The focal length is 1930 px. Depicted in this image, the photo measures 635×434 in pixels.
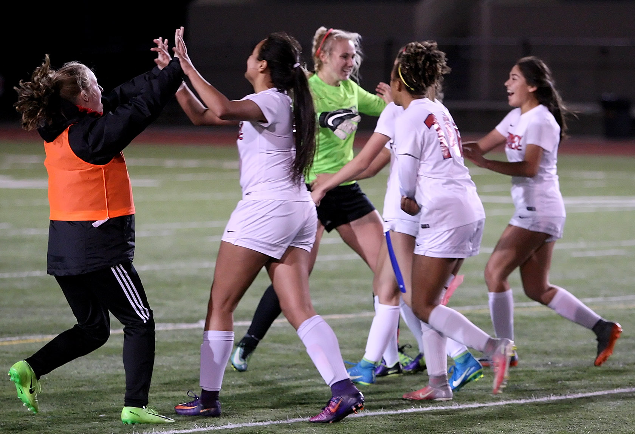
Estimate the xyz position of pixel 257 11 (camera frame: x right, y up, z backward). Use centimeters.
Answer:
(-222, 758, -7106)

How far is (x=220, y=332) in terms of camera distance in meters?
9.96

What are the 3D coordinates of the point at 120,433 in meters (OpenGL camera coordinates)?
(-0.96, -1.05, -9.40)

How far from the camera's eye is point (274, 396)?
36.2 ft

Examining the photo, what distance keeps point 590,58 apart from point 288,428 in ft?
174

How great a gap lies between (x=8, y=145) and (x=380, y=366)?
42.4 metres

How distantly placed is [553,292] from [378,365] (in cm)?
148

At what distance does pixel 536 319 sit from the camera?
15406 mm

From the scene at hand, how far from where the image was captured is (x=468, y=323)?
10219mm

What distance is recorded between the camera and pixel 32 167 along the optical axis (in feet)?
133

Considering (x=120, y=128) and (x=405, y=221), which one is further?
(x=405, y=221)

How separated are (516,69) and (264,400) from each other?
115 inches

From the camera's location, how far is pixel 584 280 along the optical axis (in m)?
18.3

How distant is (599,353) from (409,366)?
121 centimetres

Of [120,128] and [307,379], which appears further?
[307,379]

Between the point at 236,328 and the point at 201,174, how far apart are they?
24.3 metres

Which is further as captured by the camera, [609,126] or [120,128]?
[609,126]

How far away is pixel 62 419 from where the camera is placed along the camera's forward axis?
32.7ft

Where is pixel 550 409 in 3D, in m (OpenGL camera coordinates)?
(1.25, -1.03, -10.37)

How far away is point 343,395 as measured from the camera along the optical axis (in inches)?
380

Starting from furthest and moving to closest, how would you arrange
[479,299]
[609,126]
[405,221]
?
[609,126] → [479,299] → [405,221]

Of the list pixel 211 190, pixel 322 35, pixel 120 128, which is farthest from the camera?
pixel 211 190

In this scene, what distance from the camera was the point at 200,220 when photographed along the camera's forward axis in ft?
85.9
